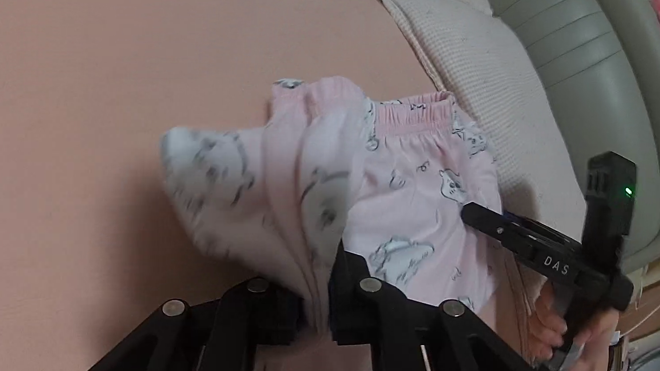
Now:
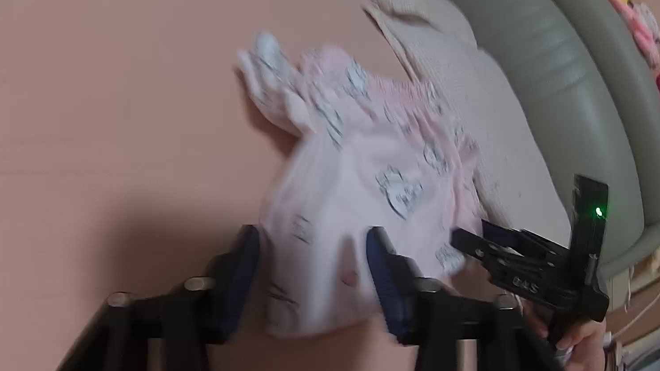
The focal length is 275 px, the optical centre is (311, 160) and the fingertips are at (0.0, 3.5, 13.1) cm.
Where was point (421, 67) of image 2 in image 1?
[430, 43]
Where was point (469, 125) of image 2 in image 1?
[488, 114]
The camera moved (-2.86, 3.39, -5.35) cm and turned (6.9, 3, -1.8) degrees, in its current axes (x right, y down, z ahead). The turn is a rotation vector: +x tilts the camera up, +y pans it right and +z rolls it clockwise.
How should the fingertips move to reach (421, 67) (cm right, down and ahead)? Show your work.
Match in image 1: (430, 43)
Lens distortion: noticeable, but triangulation still works here
With the camera's turn undone = (430, 43) rotated by (-6.9, -3, 1.8) degrees = (412, 86)
Parallax in y = 86 − 67 = 19 px
Pixels from centre = 86 − 160 = -74 px
Depth = (focal length × move down − pixels from centre × move ahead) / parallax = (275 × 3.39 − (-74) × (-5.35)) / 19 = (932.25 − 395.9) / 19 = 536.35 / 19 = 28.2 cm
Right of the camera ≈ 12.5 cm
Down from the camera ≈ -10.6 cm
From the fingertips = (right, down, depth) − fingertips = (12.5, -10.6, 28.2) − (0.0, 3.5, 13.1) = (12.5, -14.1, 15.1) cm
Between the fingers? no
